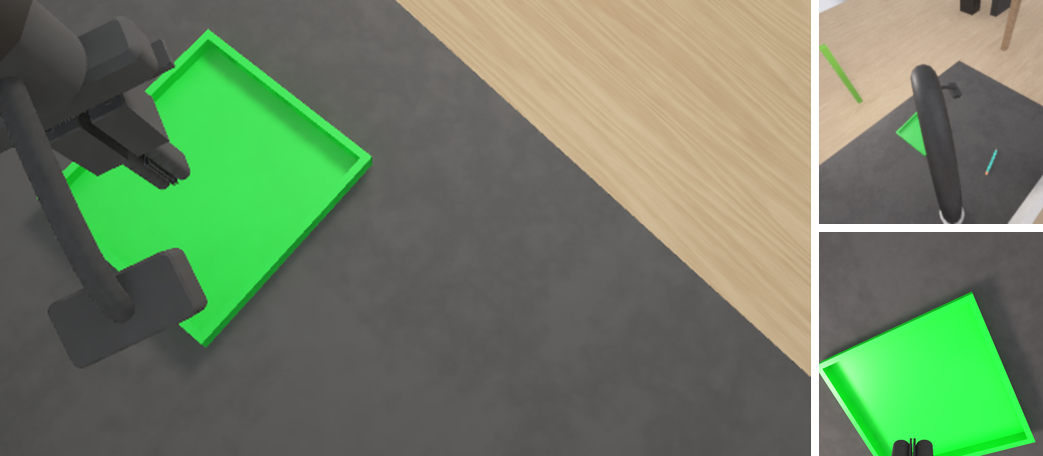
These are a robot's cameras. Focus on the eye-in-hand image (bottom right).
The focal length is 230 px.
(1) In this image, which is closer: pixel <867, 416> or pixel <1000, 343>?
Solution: pixel <1000, 343>
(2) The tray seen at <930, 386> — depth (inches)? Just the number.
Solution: 10.8
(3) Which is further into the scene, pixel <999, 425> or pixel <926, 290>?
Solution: pixel <999, 425>
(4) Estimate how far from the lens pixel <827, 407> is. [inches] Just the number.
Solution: 12.1
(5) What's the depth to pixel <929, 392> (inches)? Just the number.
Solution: 11.0
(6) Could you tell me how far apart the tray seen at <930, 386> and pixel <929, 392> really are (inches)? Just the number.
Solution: 0.3
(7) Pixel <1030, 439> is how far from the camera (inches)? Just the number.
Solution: 10.6
